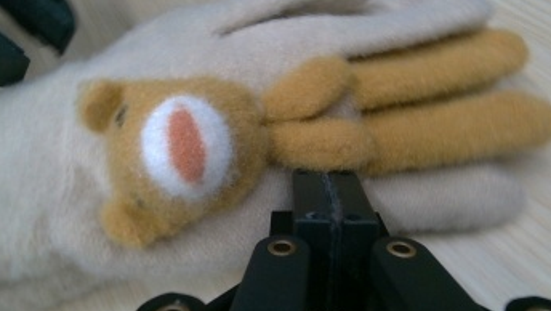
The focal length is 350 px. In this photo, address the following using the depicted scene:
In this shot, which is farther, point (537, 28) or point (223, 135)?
point (537, 28)

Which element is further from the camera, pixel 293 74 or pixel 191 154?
pixel 293 74

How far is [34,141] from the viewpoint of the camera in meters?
0.09

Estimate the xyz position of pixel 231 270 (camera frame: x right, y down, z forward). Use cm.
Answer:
(-1.2, 3.2, 9.6)

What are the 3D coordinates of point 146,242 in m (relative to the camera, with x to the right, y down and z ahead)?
(-0.029, 0.020, 0.079)

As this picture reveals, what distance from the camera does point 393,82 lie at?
10.6cm

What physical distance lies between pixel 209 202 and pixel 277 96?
0.111ft

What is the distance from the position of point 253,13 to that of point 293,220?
0.08m

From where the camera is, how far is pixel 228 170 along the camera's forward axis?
85 mm

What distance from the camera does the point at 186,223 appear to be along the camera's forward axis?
0.08 meters

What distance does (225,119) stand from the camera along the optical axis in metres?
0.09

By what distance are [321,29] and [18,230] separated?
4.08 inches

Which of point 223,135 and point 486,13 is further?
point 486,13

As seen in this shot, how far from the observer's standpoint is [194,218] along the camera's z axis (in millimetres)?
86

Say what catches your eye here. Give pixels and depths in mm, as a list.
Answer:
- tan bear (180,143): 78 mm
- cream glove (34,189): 93 mm

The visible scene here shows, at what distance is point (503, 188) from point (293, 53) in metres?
0.08

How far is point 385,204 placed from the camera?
9.0 centimetres

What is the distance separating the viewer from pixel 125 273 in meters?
0.08
